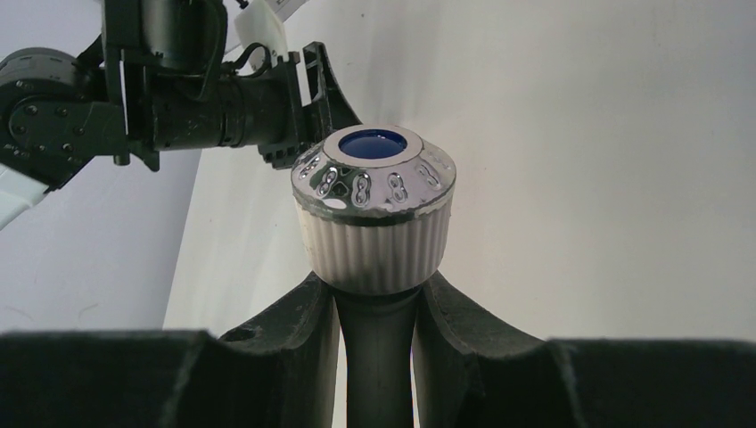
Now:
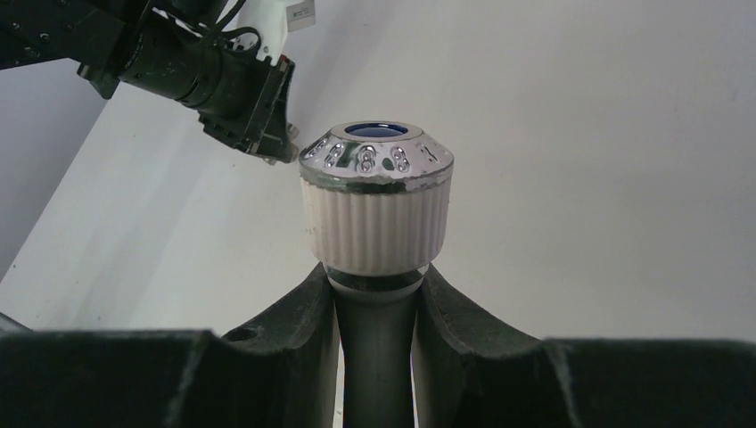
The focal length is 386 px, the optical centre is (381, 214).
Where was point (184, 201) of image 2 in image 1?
[250, 259]
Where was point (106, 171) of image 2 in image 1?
[200, 248]
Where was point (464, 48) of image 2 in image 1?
[434, 45]
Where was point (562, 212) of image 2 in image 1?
[556, 185]
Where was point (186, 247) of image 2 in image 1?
[258, 298]
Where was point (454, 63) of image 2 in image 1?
[428, 64]
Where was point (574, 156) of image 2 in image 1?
[557, 120]
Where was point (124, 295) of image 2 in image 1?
hidden
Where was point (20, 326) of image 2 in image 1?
hidden
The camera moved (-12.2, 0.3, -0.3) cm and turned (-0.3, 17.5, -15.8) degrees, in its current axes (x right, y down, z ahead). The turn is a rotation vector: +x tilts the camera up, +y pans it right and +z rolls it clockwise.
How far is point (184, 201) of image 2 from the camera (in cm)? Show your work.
In image 1: (250, 259)
Lens distortion: small
Corrected for the turn = (250, 259) rotated by (0.3, -17.5, 15.8) degrees = (91, 203)
Parallax in x = 91 − 184 = -93 px
Pixels from centre = 91 − 381 = -290 px
Depth = (focal length × move right − pixels from centre × move ahead) ÷ parallax = (386 × (-12.2) − (-290) × (-0.3)) ÷ (-93) = (-4709.2 − 87) ÷ (-93) = -4796.2 ÷ (-93) = 51.6 cm
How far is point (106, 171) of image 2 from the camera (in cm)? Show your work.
In image 1: (200, 248)
Lens distortion: small
Corrected for the turn = (200, 248) rotated by (0.3, -17.5, 15.8) degrees = (24, 173)
Parallax in x = 24 − 106 = -82 px
Pixels from centre = 24 − 381 = -357 px
Depth = (focal length × move right − pixels from centre × move ahead) ÷ parallax = (386 × (-12.2) − (-357) × (-0.3)) ÷ (-82) = (-4709.2 − 107.1) ÷ (-82) = -4816.3 ÷ (-82) = 58.7 cm
